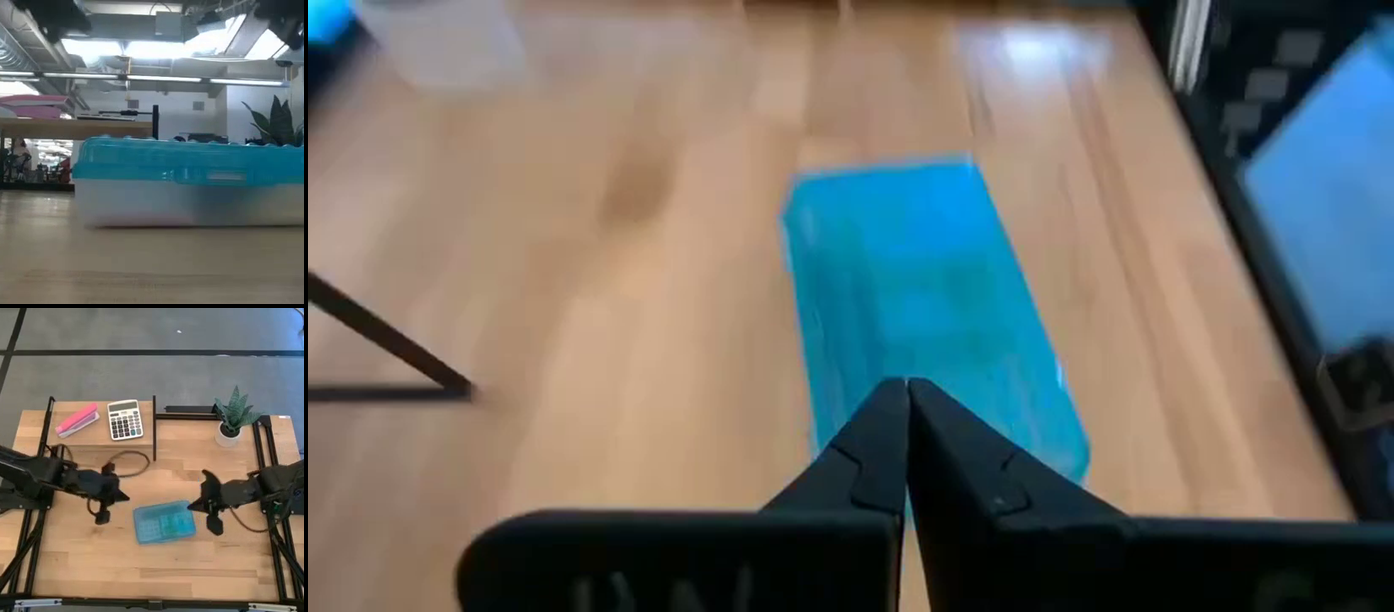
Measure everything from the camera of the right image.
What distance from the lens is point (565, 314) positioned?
0.350 metres

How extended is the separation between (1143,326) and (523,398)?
393mm

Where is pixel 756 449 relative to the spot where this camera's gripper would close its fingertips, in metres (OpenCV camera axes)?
(-0.066, 0.059, 0.200)

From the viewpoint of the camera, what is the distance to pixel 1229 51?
58.9 cm

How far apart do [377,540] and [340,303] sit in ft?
0.430

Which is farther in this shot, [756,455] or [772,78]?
[772,78]

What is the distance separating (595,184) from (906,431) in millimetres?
400

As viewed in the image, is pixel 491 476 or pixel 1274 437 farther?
pixel 1274 437

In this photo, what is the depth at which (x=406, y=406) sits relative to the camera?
313 millimetres

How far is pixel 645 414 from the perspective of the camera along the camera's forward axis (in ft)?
1.043

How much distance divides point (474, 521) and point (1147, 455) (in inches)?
14.63

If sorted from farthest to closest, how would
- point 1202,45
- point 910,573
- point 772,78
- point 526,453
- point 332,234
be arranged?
point 1202,45, point 772,78, point 332,234, point 526,453, point 910,573

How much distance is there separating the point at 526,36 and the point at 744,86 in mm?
214

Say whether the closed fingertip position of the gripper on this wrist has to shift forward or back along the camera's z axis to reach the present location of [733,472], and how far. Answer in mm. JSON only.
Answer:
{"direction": "forward", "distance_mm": 193}

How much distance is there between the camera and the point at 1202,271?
0.393 metres

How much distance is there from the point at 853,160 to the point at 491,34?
31.5 cm

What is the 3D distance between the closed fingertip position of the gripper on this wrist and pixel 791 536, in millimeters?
77

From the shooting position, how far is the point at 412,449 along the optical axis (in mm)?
301

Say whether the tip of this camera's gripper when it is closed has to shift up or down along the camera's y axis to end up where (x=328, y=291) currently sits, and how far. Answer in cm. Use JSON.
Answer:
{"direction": "up", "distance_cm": 2.7}

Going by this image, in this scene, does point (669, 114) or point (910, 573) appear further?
point (669, 114)

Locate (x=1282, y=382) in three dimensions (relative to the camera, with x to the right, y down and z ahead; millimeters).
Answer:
(275, 46, 350)

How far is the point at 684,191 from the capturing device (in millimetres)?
408

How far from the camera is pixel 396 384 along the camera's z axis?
1.048ft

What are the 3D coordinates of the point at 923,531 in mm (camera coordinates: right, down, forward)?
(11, 34, 85)

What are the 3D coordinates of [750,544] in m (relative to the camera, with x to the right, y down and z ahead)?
(-0.007, 0.015, 0.034)

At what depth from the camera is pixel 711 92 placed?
0.468 m

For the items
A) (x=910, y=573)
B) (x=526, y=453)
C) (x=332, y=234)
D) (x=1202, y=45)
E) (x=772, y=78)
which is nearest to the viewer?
(x=910, y=573)
